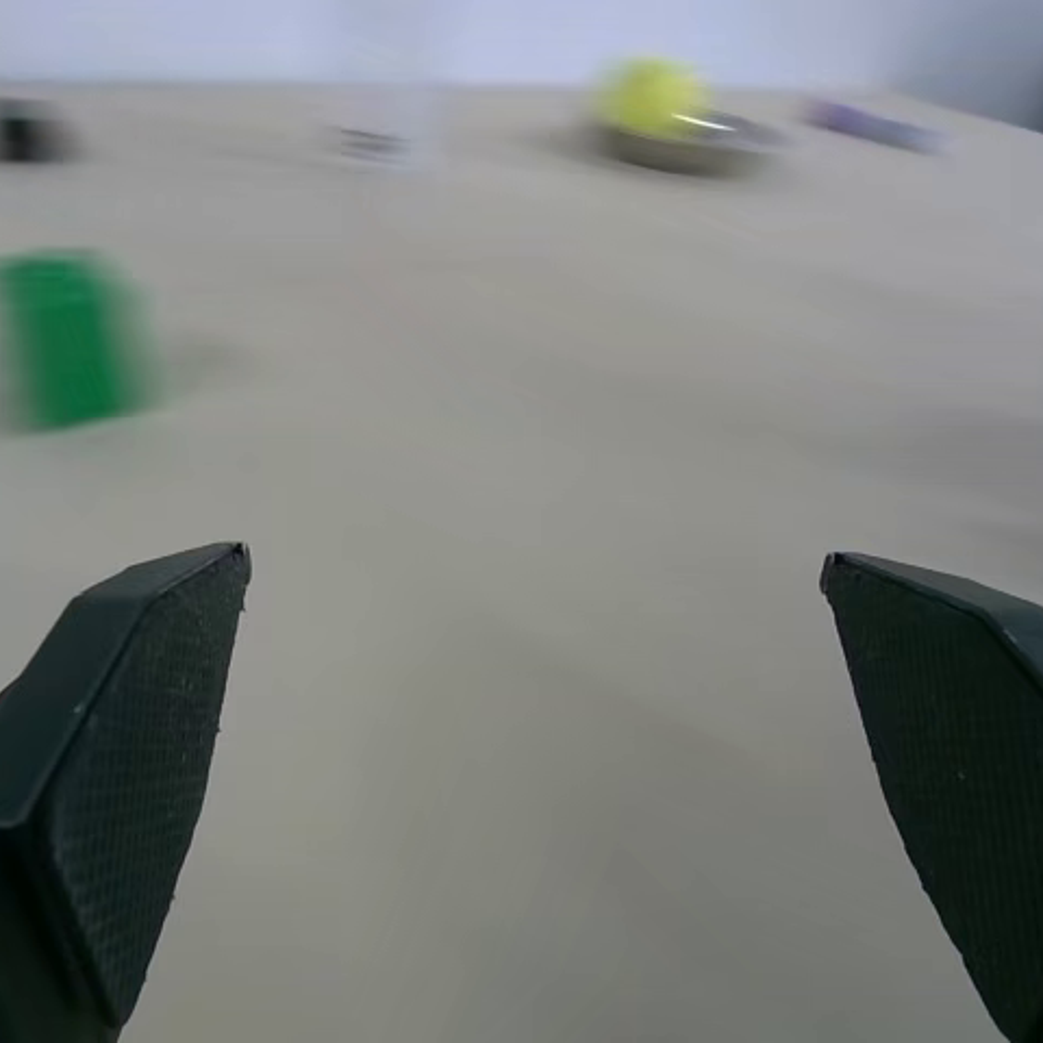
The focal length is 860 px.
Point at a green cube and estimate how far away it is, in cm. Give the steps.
Pixel: (61, 309)
Edges: (52, 255), (88, 421)
Size in pixels = sqrt((88 - 52)^2 + (421 - 255)^2) = 170 px
Physical size ≈ 4.8 cm
Distance = focal length * physical size / size in pixels = 860 * 4.8 / 170 = 24.3 cm
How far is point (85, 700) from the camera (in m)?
0.064
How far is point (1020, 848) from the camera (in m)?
0.068
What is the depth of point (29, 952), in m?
0.060
